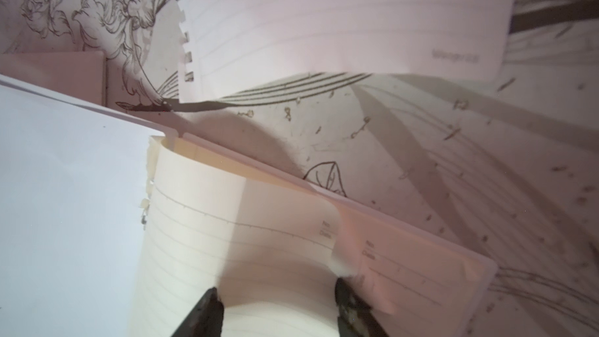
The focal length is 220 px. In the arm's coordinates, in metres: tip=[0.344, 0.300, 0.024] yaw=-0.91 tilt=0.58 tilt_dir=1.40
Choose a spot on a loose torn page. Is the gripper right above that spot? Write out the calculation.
Loose torn page: pixel (344, 26)
Where the gripper would land: (292, 284)
Error right in the picture ≈ 0.023 m
Error up in the picture ≈ 0.108 m
Picture right, in the arm's axes = (cos(yaw), sin(yaw)) = (cos(-0.91), sin(-0.91)) = (0.614, -0.790)
Picture up, in the arm's axes = (-sin(yaw), cos(yaw)) = (0.790, 0.614)
Move = error right * picture right + error up * picture up = 0.023 * (0.614, -0.790) + 0.108 * (0.790, 0.614) = (0.099, 0.048) m
Goal = tip + move = (0.344, 0.300) + (0.099, 0.048) = (0.443, 0.348) m
Distance to move = sqrt(0.099^2 + 0.048^2) = 0.110 m
Lined up (within 0.02 m)? 0.110 >= 0.02, so no
